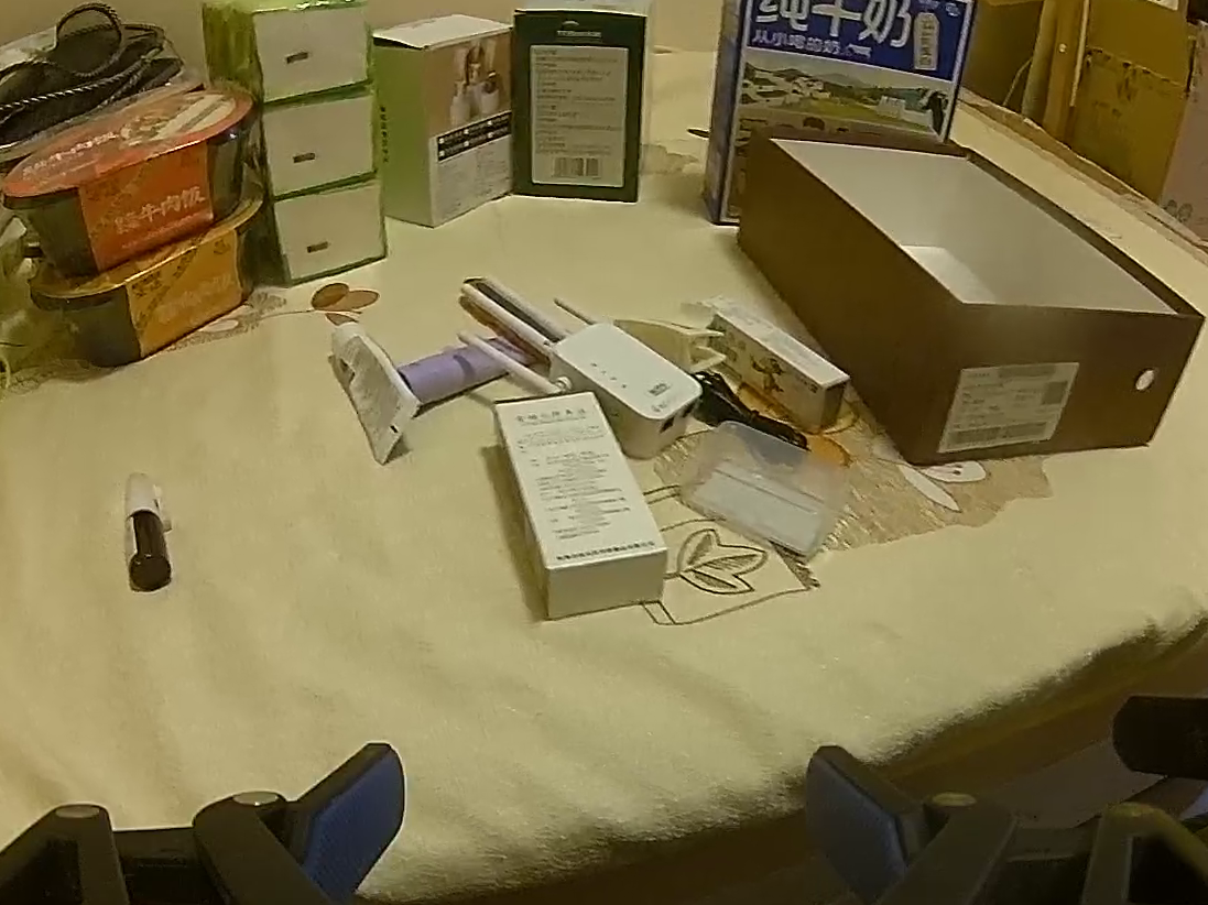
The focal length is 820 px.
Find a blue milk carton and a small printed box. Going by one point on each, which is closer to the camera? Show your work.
Blue milk carton: at (838, 69), depth ~ 64.0 cm
Small printed box: at (777, 372), depth ~ 52.5 cm
Depths: 52.5 < 64.0
Closer to the camera: small printed box
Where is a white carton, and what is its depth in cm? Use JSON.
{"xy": [581, 504], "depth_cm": 40.8}
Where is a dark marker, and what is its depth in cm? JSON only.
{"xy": [147, 548], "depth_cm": 40.1}
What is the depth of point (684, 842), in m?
0.35
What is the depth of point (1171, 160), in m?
1.00
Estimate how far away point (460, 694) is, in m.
0.37
